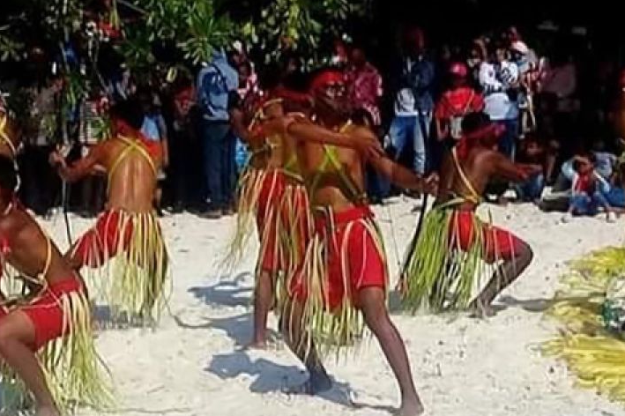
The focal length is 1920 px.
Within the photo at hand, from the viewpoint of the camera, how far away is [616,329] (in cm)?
747

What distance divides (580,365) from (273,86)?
2.71 metres

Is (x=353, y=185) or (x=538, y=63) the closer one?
(x=353, y=185)

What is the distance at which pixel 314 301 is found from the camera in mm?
6447

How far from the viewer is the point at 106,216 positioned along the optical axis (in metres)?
7.41

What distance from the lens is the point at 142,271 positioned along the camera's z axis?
7478mm

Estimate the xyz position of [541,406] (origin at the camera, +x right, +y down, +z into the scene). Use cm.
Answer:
(77, 67, 649)

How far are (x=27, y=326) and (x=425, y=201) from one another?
227 centimetres

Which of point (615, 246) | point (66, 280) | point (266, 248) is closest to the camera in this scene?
point (66, 280)

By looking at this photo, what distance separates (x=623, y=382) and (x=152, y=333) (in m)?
1.94

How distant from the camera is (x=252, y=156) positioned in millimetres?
7901

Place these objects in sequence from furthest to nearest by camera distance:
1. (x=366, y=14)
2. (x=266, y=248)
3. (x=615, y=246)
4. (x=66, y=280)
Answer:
(x=366, y=14)
(x=615, y=246)
(x=266, y=248)
(x=66, y=280)

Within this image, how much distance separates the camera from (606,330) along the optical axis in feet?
24.5

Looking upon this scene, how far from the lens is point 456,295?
25.4ft

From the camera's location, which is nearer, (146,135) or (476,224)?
(476,224)

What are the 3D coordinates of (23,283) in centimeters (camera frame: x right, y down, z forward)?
(-96, 25, 639)

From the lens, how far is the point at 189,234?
32.2ft

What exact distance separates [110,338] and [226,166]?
311 cm

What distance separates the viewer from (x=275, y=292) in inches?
289

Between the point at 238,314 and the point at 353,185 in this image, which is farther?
the point at 238,314

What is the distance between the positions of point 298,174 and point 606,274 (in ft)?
5.36

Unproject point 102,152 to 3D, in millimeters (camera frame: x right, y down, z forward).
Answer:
(-810, -213, 7425)

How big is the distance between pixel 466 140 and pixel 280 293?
1.25m
